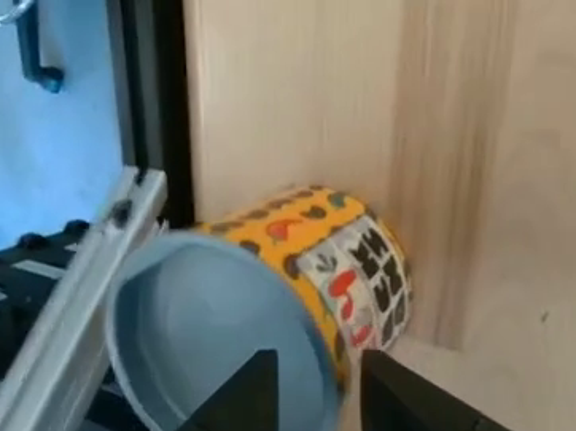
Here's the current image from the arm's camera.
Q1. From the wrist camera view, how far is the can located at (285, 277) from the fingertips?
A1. Right now, the can is 2.2 cm from the gripper tips.

